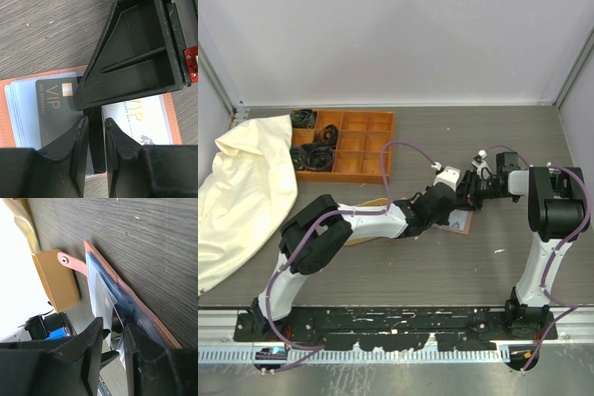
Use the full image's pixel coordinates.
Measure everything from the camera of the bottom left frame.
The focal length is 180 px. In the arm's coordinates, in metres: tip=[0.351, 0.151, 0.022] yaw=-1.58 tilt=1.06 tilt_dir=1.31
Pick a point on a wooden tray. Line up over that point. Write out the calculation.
Wooden tray: at (56, 280)
Going straight down, the gripper lands at: (112, 320)
Error right in the image ≈ -0.133 m
Error up in the image ≈ -0.027 m (measured parallel to the ground, though from here the point appears above the landing spot)
Image right, in the arm's axes = (cos(yaw), sin(yaw)) = (cos(-1.58), sin(-1.58)) = (-0.009, -1.000)
Image up, in the arm's axes = (-sin(yaw), cos(yaw)) = (1.000, -0.009)
Move = error right · image right + error up · image up = -0.133 · (-0.009, -1.000) + (-0.027) · (1.000, -0.009) = (-0.026, 0.133) m
Target = tip + move = (0.351, 0.151) + (-0.026, 0.133) = (0.325, 0.284) m
Distance to move = √((-0.026)² + 0.133²) = 0.136 m
Lined up before moving (within 0.02 m)? 0.136 ≥ 0.02, so no
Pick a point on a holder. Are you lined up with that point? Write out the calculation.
Holder: at (124, 286)
Going straight down, the gripper lands at: (112, 320)
Error right in the image ≈ 0.004 m
Error up in the image ≈ 0.033 m
Image right, in the arm's axes = (cos(yaw), sin(yaw)) = (cos(-1.58), sin(-1.58)) = (-0.009, -1.000)
Image up, in the arm's axes = (-sin(yaw), cos(yaw)) = (1.000, -0.009)
Move = error right · image right + error up · image up = 0.004 · (-0.009, -1.000) + 0.033 · (1.000, -0.009) = (0.033, -0.004) m
Target = tip + move = (0.351, 0.151) + (0.033, -0.004) = (0.384, 0.147) m
Distance to move = √(0.033² + (-0.004)²) = 0.033 m
Lined up (within 0.02 m)? 0.033 ≥ 0.02, so no
